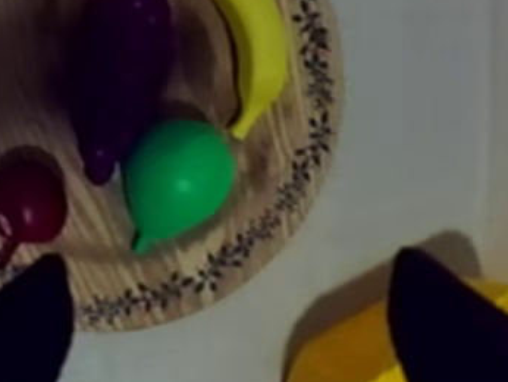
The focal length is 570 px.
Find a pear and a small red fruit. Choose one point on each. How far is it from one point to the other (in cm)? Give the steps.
Pear: at (175, 178), depth ≈ 30.1 cm
Small red fruit: at (28, 197), depth ≈ 27.9 cm
Offset across the image ≈ 7.6 cm
Depth offset = 30.1 − 27.9 = 2.2 cm
Straight-line distance = √(offset across the image² + depth offset²) = √(7.6² + 2.2²) = 7.9 cm
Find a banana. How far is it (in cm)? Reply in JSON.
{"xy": [222, 2], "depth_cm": 33.7}
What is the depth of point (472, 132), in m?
0.487
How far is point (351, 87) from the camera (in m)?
0.417
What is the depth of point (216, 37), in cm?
36.1
